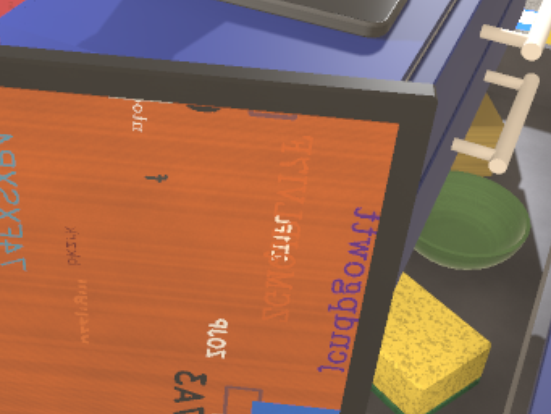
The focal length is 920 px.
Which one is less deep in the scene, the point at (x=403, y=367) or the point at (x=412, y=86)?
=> The point at (x=412, y=86)
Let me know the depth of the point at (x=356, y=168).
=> About 10.2 inches
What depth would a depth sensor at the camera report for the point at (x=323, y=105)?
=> About 9.7 inches
